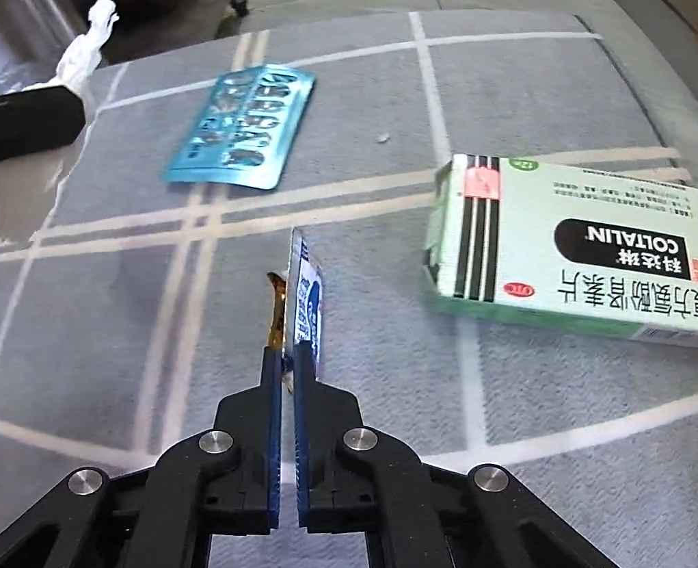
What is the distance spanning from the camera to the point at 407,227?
0.599 feet

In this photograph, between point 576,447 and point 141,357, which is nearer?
point 576,447

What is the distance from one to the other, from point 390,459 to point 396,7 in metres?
0.839

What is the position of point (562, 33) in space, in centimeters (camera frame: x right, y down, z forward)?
(16.0, -17.2, 23.5)

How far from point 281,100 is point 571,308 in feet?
0.619

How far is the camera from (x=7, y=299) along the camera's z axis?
0.195 meters

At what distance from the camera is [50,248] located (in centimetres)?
21.0

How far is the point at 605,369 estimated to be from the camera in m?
0.139

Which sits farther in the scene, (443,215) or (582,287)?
(443,215)

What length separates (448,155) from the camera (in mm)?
199

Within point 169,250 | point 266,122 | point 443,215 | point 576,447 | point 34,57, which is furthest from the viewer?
point 34,57

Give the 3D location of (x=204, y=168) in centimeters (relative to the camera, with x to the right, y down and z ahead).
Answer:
(-7.7, -6.2, 21.0)

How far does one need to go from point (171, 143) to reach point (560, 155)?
224 mm

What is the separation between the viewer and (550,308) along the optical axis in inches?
5.32

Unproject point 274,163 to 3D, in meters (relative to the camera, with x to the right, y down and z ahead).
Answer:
(-0.037, -0.061, 0.206)

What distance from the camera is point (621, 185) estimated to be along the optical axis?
0.150m

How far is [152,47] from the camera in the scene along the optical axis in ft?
1.788

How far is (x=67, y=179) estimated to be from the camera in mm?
237

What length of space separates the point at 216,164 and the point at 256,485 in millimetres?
179

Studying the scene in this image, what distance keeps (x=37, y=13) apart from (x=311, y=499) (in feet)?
1.380

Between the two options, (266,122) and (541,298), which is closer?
(541,298)

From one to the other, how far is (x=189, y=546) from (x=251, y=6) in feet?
3.284

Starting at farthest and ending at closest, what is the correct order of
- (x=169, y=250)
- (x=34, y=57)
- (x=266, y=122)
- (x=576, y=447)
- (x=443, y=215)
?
1. (x=34, y=57)
2. (x=266, y=122)
3. (x=169, y=250)
4. (x=443, y=215)
5. (x=576, y=447)
